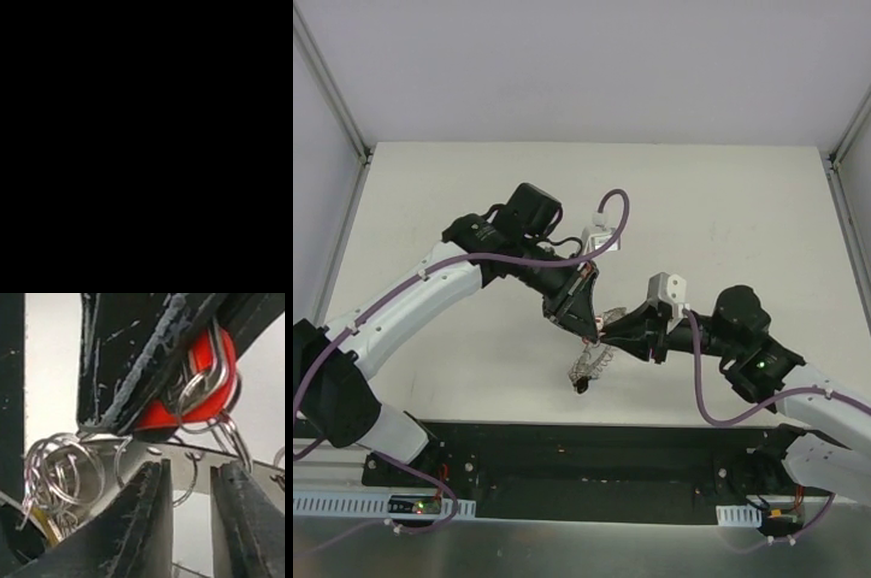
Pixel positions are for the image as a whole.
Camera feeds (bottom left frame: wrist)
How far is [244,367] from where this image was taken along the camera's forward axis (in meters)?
0.436

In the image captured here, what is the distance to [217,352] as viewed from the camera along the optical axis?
0.125 metres

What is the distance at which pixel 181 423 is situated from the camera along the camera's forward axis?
13.5cm

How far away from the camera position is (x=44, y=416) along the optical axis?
1.388 ft

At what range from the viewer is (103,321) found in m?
0.137

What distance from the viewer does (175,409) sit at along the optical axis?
134 mm

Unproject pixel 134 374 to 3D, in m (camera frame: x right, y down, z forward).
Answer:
(-0.001, -0.013, 0.131)

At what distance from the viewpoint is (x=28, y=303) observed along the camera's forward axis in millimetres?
488

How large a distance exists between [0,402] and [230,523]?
35.6 cm

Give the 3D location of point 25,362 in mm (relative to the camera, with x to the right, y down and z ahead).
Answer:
(-84, -54, 452)

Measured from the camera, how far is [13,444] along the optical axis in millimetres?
416

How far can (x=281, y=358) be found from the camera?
17.25 inches

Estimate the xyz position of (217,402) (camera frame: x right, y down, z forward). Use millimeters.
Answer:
(16, -7, 129)
